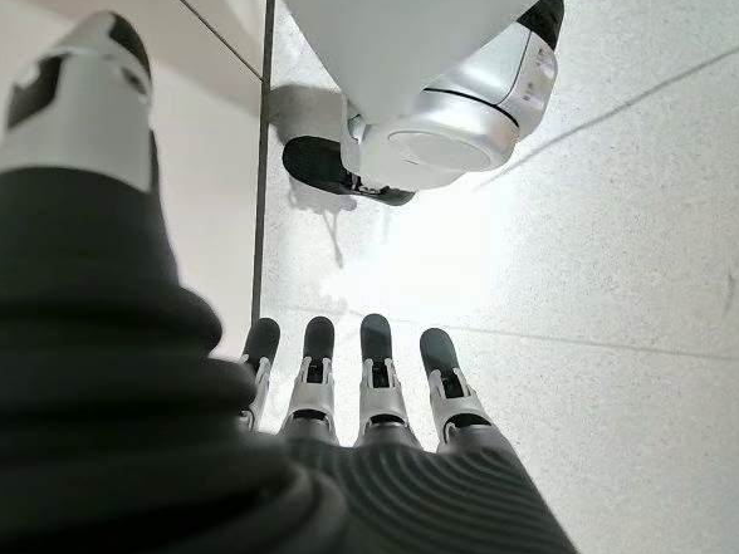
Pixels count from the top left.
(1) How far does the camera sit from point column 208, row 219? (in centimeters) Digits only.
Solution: 32.6
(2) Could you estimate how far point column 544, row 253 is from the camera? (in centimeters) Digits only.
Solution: 55.6
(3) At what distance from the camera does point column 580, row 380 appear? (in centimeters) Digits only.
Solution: 59.1
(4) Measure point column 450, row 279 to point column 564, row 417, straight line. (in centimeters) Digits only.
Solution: 25.1
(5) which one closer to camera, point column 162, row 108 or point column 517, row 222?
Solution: point column 162, row 108
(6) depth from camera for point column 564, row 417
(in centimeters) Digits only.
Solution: 60.1
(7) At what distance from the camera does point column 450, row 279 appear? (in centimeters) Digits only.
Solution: 55.6
